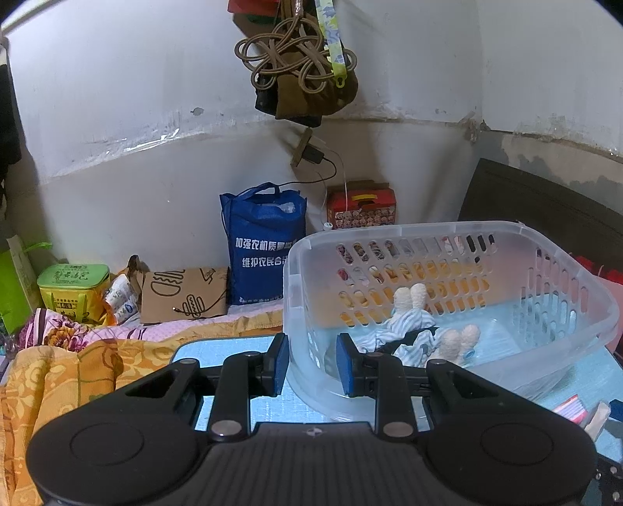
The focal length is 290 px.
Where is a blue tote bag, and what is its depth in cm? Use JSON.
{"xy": [261, 245], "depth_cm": 86.7}
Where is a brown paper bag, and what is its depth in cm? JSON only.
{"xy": [182, 292], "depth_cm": 92.5}
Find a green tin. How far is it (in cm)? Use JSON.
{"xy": [74, 283], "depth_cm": 70.9}
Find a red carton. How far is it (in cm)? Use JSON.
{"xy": [361, 208], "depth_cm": 103.3}
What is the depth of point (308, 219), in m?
1.047
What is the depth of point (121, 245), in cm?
85.1
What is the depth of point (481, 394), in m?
0.067
